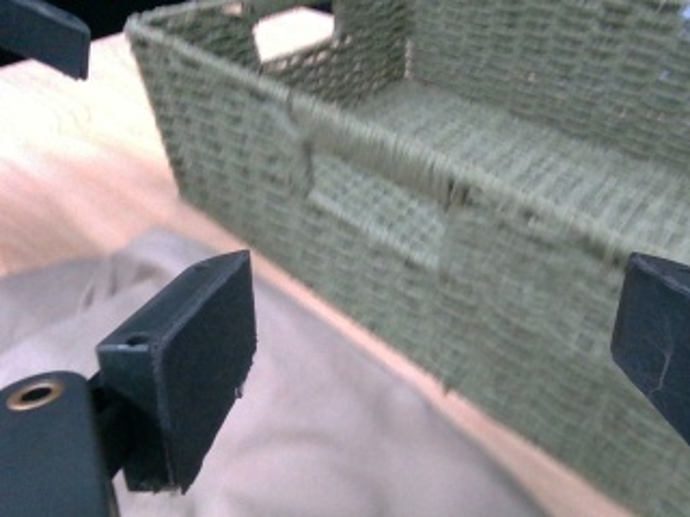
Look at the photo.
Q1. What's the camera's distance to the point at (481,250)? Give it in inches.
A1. 6.5 inches

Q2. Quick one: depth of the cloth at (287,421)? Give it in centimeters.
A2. 22.2 centimeters

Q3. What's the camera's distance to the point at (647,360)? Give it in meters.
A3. 0.084 meters

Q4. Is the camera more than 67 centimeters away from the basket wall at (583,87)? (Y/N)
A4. N

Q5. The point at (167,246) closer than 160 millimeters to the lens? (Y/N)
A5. N

